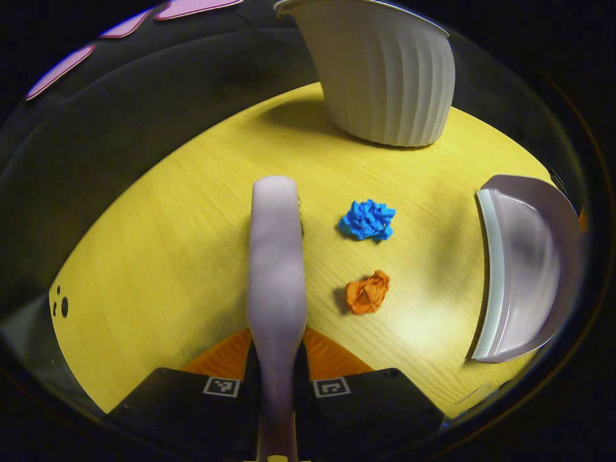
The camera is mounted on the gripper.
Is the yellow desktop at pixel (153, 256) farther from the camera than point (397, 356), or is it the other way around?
The yellow desktop at pixel (153, 256)
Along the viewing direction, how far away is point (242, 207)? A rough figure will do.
23 centimetres
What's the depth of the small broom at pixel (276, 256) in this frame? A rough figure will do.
12 centimetres
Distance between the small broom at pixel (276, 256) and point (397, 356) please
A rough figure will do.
15 centimetres
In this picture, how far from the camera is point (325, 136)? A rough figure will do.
29 centimetres
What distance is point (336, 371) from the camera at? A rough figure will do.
8 centimetres
